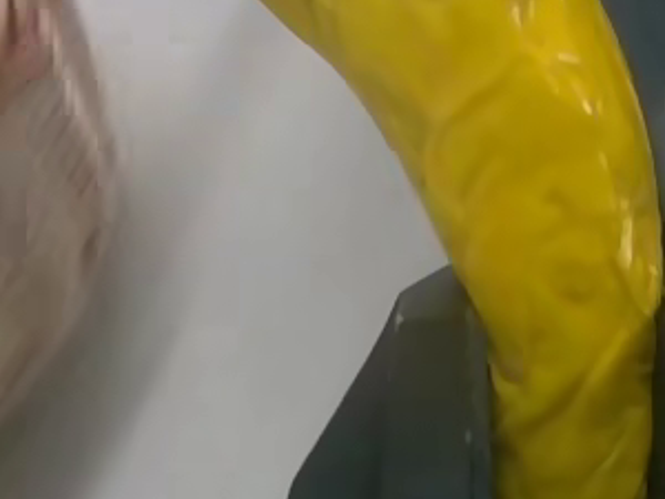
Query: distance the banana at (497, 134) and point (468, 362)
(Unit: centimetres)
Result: Approximately 2.0 cm
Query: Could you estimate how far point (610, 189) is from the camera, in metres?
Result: Approximately 0.073 m
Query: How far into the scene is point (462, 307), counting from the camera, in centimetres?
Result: Approximately 7.8 cm
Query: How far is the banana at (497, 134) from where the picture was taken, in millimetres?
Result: Approximately 76 mm
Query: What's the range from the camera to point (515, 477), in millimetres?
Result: Approximately 76 mm
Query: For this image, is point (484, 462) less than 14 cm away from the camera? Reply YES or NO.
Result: YES
